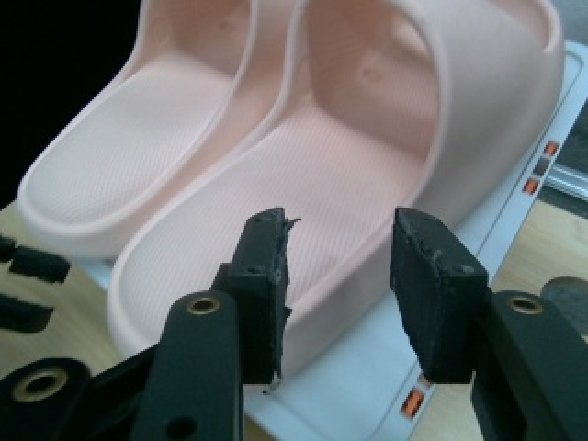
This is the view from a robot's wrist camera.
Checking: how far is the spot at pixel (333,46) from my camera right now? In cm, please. 21.8 centimetres
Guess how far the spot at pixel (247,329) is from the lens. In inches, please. 3.0 inches
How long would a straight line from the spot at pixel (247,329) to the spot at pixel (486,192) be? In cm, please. 14.3 centimetres
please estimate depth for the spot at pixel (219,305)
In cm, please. 7.0 centimetres
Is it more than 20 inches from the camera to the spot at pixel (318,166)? no
